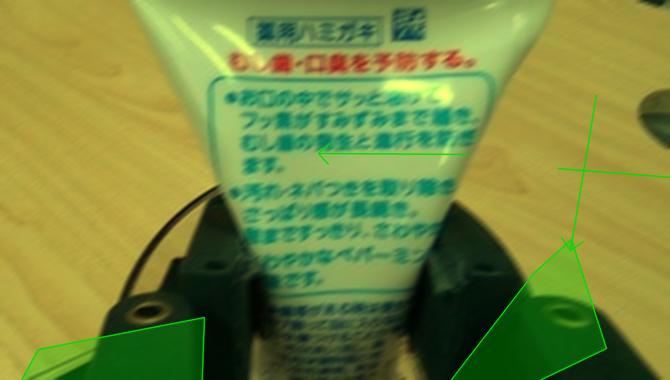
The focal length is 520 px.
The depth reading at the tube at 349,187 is 3.1 inches.
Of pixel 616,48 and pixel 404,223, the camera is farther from pixel 616,48.
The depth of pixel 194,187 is 9.3 inches.
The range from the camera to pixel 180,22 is 2.8 inches.
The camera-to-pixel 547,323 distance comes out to 2.8 inches.
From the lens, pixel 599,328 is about 2.8 inches away.
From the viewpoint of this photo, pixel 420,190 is 3.1 inches away.
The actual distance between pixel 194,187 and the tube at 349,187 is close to 6.8 inches.
